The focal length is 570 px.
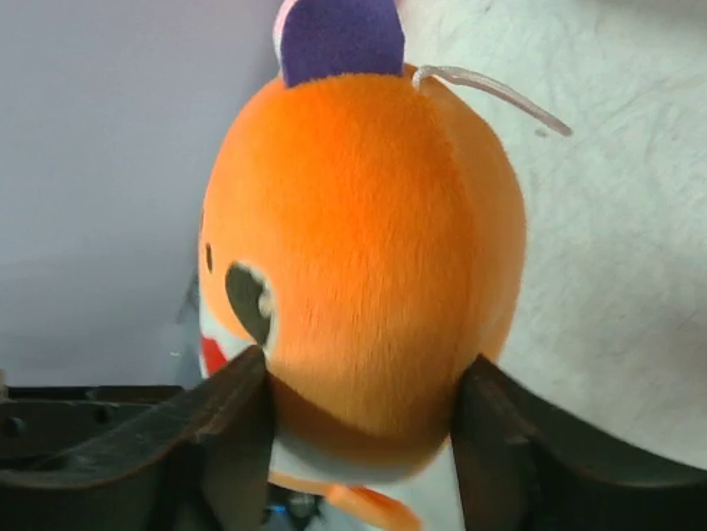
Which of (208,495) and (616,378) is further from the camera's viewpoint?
(616,378)

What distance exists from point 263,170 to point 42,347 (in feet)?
2.38

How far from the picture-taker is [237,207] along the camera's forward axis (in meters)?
0.13

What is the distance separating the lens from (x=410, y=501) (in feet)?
1.46

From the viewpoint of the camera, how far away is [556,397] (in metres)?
0.36

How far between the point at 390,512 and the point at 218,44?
0.61 m

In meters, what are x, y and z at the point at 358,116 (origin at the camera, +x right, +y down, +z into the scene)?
(0.001, -0.031, 0.118)

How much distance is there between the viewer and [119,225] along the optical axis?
703 mm

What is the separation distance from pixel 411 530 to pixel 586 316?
0.21 m

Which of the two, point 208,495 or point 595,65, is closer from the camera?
point 208,495

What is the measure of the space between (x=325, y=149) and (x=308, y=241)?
19 millimetres

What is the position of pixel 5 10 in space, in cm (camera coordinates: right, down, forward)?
(-33.0, -24.1, 54.3)

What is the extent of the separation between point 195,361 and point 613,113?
0.61 meters

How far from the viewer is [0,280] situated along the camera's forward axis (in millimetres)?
660

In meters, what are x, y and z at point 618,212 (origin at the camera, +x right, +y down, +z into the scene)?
(0.162, -0.032, 0.344)

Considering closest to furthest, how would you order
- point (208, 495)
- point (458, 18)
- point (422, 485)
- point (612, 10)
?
1. point (208, 495)
2. point (612, 10)
3. point (422, 485)
4. point (458, 18)

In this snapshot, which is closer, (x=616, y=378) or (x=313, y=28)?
(x=313, y=28)

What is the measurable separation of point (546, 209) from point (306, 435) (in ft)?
1.00

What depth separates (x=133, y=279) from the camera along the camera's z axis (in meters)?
0.75

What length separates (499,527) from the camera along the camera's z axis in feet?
0.29

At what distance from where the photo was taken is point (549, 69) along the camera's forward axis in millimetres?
394

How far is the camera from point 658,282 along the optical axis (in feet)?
1.05

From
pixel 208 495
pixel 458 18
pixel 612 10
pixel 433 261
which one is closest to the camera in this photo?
pixel 208 495
